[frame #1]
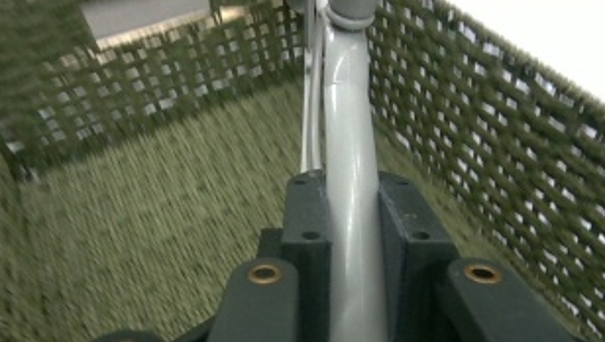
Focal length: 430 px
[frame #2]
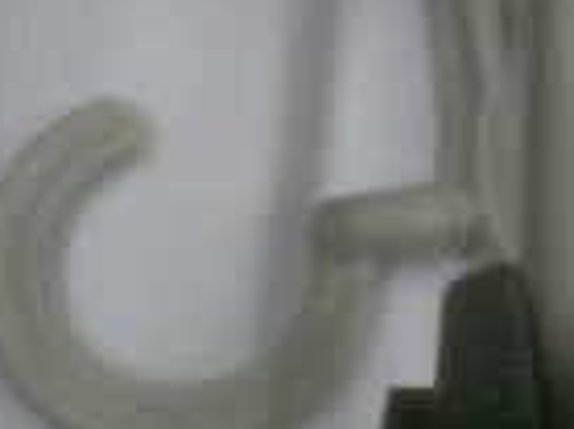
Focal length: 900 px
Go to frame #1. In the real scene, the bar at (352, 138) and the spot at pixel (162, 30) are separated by 22.0cm, point to point.
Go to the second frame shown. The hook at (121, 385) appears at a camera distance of 15.5cm.
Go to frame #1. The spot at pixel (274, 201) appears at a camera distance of 27.9cm.
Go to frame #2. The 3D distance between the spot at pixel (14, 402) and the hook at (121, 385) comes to 1.7cm.
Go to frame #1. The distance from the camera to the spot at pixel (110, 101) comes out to 29.1cm.
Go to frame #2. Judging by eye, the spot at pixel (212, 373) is 15.7cm from the camera.
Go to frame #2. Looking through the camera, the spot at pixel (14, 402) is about 15.5cm away.
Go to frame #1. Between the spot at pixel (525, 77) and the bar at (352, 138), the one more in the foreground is the bar at (352, 138).
